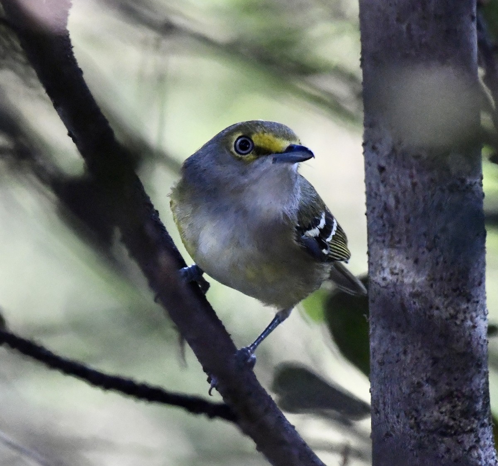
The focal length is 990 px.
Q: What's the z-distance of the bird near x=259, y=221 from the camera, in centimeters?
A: Approximately 28.7 cm.
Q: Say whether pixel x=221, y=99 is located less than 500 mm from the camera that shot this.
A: Yes
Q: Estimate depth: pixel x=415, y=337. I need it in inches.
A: Close to 7.9 in.
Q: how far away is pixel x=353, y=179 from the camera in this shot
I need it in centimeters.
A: I'd estimate 35.0 cm.
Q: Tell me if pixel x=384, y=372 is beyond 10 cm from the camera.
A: Yes
